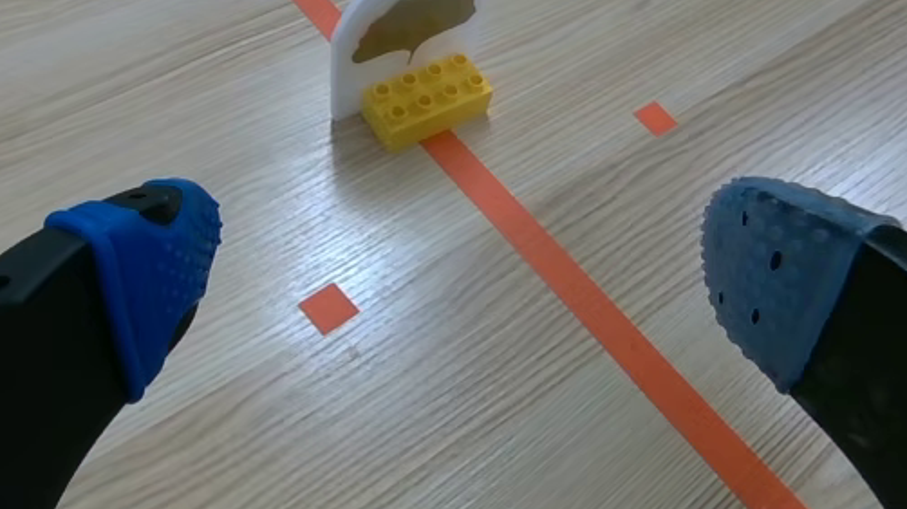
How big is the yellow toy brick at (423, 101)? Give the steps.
Actual size: about 6.8 cm
Endpoints: (371, 124), (484, 76)
Apparent size = sqrt((484 - 371)^2 + (124 - 76)^2) = 123 px
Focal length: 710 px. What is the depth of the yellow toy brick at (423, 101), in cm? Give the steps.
Depth = focal length * actual size / apparent size = 710 * 6.8 / 123 = 39.3 cm
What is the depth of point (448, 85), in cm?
38.0
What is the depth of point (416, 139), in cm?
38.1
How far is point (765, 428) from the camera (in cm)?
30.2
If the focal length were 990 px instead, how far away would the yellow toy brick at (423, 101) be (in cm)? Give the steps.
Depth = focal length * actual size / apparent size = 990 * 6.8 / 123 = 54.7 cm
